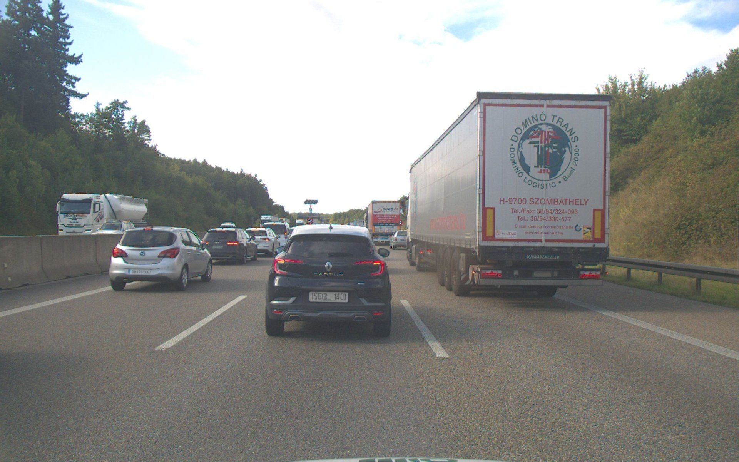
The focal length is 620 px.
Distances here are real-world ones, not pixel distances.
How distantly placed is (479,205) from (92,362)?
7.30 meters

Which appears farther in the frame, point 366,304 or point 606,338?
point 606,338

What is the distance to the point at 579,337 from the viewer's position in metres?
9.02

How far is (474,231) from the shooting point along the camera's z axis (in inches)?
469

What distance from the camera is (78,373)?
652 centimetres

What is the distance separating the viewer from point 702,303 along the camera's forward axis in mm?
13428

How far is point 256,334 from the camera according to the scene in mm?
9024

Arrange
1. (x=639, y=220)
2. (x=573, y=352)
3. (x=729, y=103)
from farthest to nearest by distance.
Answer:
1. (x=729, y=103)
2. (x=639, y=220)
3. (x=573, y=352)

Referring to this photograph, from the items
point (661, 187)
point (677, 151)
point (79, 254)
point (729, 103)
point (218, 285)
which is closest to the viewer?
point (218, 285)

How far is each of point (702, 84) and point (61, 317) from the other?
36.7 meters

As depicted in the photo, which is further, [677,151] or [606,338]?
[677,151]

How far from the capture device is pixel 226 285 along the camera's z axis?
1637 centimetres

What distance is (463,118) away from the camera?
464 inches

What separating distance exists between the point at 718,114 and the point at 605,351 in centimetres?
3334

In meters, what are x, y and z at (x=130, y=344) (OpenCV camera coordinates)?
(-3.20, 1.46, 8.11)

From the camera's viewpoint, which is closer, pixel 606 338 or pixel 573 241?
pixel 606 338

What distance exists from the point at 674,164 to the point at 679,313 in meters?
25.7

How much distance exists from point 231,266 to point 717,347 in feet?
61.4

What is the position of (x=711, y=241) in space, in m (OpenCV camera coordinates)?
(11.75, 0.48, 21.76)

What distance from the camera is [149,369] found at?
671cm

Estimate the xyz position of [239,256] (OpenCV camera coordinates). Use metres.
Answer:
(-5.46, 1.12, 24.93)

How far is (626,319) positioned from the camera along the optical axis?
11.0 m

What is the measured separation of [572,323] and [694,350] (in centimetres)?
260
